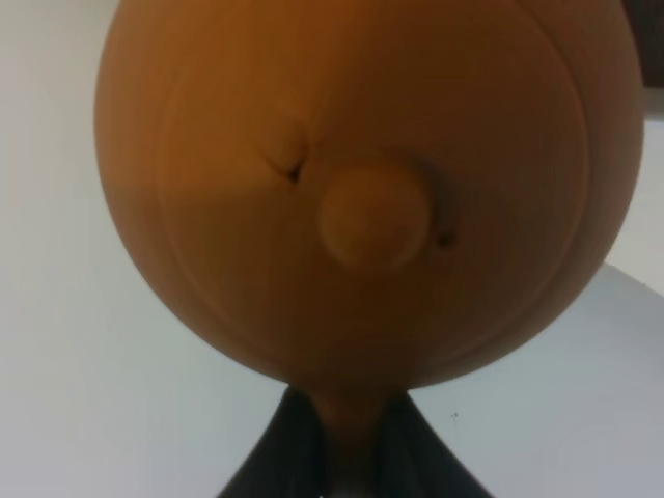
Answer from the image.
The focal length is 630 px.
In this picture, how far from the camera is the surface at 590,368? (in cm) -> About 32.5 cm.
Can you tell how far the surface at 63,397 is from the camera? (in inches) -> About 14.6 in.
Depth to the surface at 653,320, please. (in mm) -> About 315 mm.
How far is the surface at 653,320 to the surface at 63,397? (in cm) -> About 32.4 cm.
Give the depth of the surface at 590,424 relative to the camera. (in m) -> About 0.333 m.
